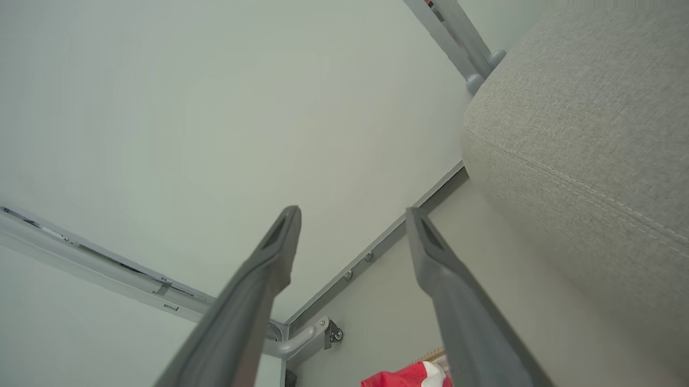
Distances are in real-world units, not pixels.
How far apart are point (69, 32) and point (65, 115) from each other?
0.17 m

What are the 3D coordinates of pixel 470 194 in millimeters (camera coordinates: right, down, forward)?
(348, 5, 719)

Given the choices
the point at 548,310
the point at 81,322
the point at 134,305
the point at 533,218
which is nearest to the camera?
the point at 533,218

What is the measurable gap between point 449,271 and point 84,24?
74.7cm

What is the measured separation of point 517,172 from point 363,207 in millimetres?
492

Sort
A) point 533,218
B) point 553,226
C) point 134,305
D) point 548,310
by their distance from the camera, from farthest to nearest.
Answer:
point 134,305 → point 548,310 → point 533,218 → point 553,226

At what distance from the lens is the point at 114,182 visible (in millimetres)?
625

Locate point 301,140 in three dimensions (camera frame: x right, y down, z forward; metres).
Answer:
(-0.103, -0.128, 0.640)

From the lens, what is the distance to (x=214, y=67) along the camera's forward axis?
21.38 inches

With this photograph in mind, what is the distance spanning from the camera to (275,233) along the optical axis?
9.4 centimetres

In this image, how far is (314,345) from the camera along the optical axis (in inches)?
33.62

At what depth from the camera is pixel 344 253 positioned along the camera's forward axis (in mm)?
817

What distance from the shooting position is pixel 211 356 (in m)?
0.06

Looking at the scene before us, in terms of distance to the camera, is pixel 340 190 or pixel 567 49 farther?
pixel 340 190

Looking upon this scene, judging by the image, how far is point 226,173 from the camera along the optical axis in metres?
0.66

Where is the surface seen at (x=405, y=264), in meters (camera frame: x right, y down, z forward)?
(0.177, 0.207, 0.761)

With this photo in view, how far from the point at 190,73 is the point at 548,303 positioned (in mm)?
813

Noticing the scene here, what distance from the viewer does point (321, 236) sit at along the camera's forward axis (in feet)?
2.56

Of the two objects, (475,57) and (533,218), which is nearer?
(533,218)

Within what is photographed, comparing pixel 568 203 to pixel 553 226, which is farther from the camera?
pixel 553 226

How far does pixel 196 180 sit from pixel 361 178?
0.42 meters

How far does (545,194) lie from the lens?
0.24 m

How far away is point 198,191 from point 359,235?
45.4 cm
